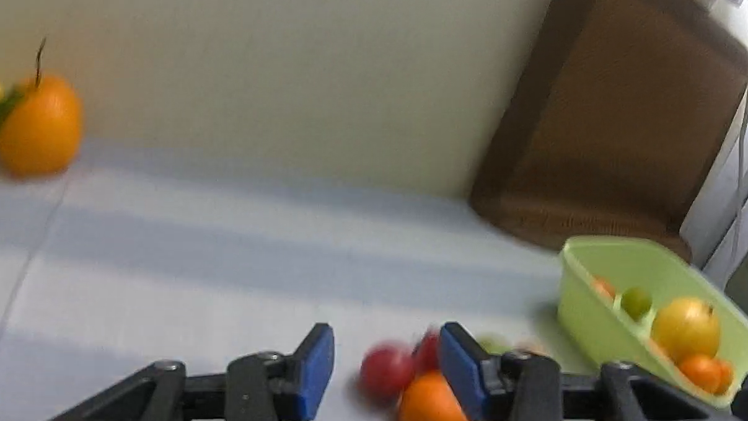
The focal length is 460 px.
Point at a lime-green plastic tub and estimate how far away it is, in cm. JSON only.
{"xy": [600, 327], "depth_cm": 28.5}
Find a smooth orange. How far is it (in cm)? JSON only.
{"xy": [431, 417], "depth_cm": 19.8}
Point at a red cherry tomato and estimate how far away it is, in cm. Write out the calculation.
Location: (387, 367)
Edges: (366, 394), (408, 345)
Apparent span = √((408 - 366)² + (394 - 345)²) = 65 px
Physical span ≈ 3.3 cm
Depth = focal length · physical span / apparent span = 460 · 3.3 / 65 = 23.4 cm
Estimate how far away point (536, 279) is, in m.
0.381
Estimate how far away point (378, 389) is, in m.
0.219
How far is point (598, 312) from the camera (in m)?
0.285
